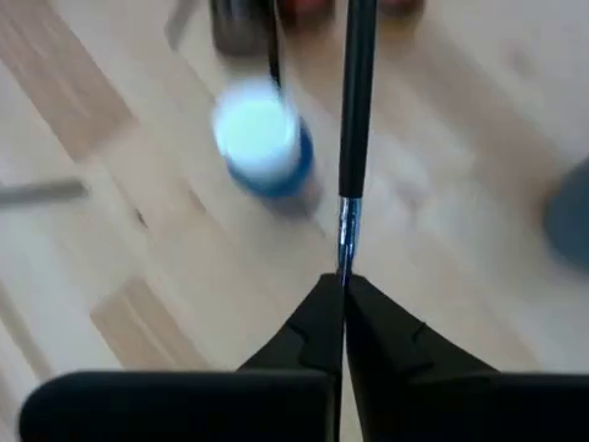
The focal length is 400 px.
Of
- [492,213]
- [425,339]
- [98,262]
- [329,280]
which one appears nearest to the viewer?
[425,339]

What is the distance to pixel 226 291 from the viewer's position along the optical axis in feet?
0.725

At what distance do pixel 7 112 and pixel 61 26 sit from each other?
2.53 inches

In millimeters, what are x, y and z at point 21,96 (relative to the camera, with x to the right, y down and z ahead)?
(-171, -78, 254)

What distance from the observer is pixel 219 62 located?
9.49 inches

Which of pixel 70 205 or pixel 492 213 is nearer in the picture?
pixel 492 213

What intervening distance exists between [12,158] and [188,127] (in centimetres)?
11.2

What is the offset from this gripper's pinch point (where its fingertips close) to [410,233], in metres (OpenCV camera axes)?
(0.049, -0.012, 0.105)

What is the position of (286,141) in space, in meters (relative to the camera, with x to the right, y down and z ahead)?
(-0.002, -0.025, 0.125)

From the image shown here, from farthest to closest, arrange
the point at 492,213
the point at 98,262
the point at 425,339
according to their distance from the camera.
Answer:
the point at 98,262 > the point at 492,213 > the point at 425,339

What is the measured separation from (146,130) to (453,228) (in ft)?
0.607

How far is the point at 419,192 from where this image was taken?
0.710 ft

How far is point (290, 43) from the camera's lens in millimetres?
237

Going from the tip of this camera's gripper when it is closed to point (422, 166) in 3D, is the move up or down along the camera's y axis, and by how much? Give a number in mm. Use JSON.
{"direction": "up", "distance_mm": 49}

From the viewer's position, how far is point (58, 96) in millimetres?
251

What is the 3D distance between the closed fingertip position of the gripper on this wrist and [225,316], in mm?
126

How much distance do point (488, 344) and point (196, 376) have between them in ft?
0.665

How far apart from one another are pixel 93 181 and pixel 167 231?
56mm

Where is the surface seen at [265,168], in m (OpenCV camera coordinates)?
(-0.009, -0.016, 0.126)

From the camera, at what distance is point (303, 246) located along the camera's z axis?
22.0 centimetres

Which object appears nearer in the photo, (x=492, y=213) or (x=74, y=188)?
(x=492, y=213)

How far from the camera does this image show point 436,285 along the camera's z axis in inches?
8.20

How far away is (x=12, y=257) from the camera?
9.40 inches

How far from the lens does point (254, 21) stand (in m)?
0.209

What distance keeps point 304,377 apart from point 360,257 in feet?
0.592

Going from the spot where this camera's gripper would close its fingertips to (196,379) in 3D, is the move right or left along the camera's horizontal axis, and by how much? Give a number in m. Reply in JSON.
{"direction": "left", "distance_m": 0.022}

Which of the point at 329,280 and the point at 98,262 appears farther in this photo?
the point at 98,262
